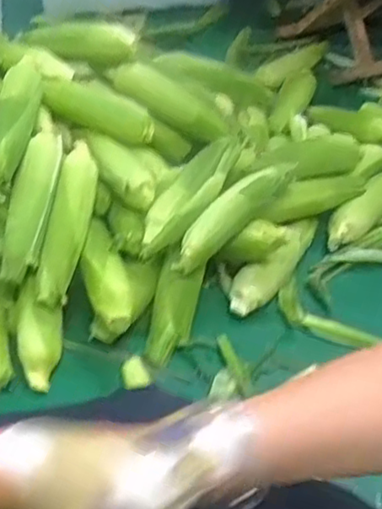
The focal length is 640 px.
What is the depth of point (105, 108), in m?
0.910
